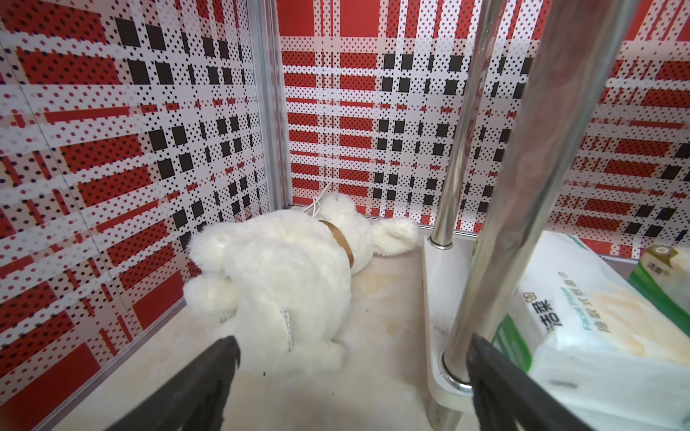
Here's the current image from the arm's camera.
Operator: how far to the chrome leg @ (523, 187) from gripper tips in each direction
Report lengths in mm.
Robot: 80mm right, then 48mm up, then 41mm forward
Operator: Check whether the end effector's approach axis comes within 40mm of the white plush toy @ (284, 268). Return a boolean.
Robot: false
